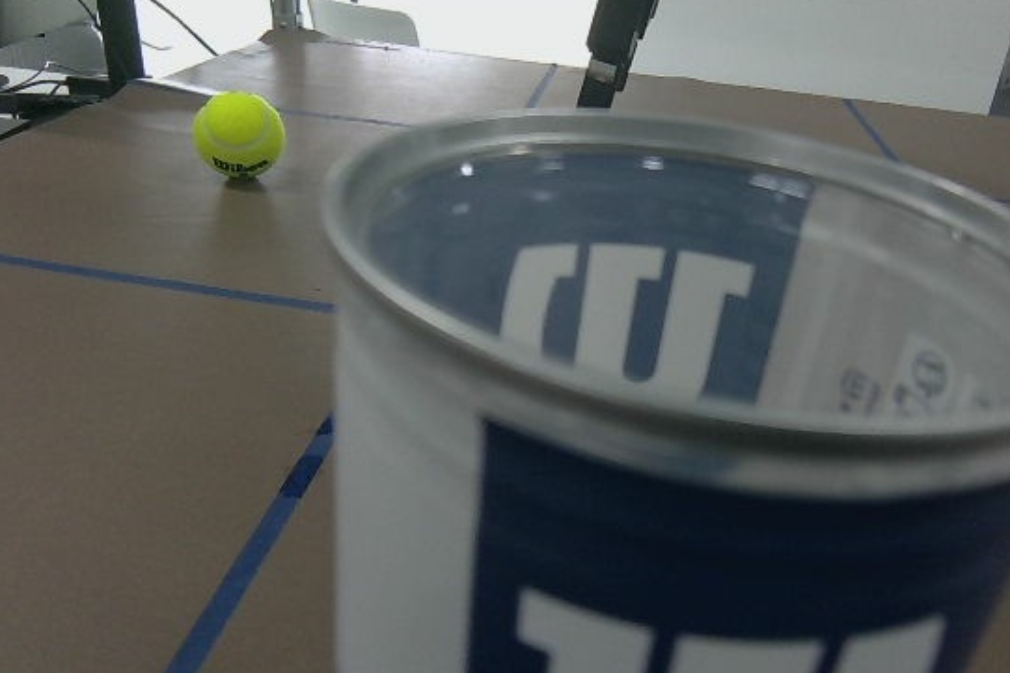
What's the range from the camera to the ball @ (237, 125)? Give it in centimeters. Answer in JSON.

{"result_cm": 65.9}

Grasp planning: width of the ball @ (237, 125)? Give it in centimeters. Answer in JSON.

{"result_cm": 6.6}

